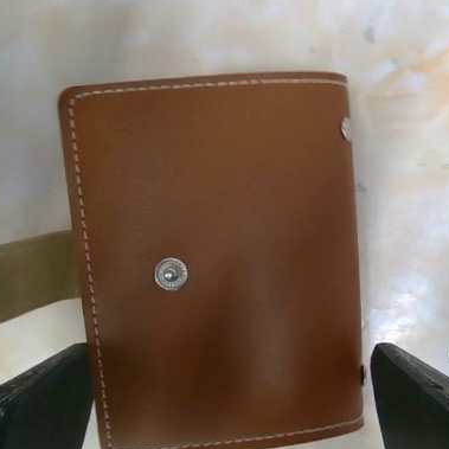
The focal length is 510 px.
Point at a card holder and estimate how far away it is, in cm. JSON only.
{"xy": [210, 173], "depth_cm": 13.8}
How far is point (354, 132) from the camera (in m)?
0.16
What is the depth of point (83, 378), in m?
0.13
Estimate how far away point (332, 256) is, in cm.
14.7
